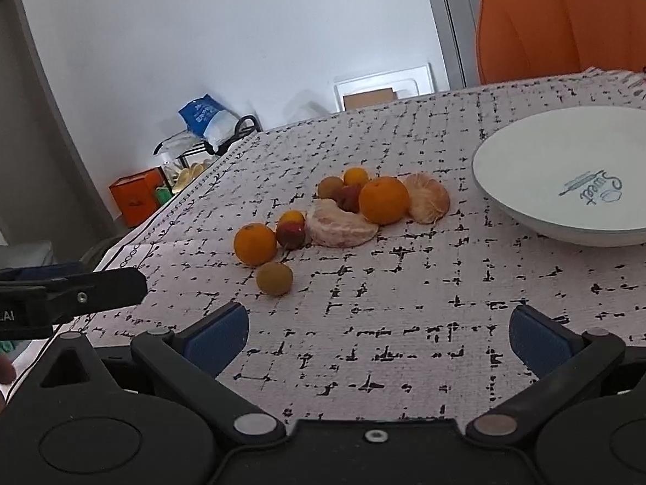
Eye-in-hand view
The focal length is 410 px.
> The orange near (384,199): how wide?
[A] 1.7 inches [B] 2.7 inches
[A]
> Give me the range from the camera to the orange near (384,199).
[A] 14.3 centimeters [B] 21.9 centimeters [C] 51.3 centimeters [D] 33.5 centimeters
[D]
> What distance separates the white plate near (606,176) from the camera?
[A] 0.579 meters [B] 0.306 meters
[B]
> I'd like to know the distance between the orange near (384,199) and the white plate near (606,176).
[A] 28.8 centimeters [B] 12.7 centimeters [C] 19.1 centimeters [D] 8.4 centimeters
[C]
